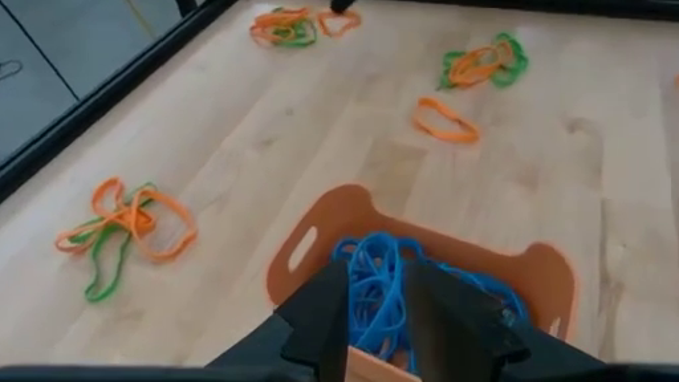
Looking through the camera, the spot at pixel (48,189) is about 393 mm away.
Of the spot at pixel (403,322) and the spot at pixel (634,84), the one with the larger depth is the spot at pixel (634,84).
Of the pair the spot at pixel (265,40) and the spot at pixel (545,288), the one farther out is the spot at pixel (265,40).
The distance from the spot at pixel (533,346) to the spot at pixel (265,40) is 548 mm.
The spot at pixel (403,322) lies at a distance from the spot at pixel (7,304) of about 290 mm.
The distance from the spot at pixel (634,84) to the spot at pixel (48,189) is 565 mm.
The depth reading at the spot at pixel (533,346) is 62 mm.
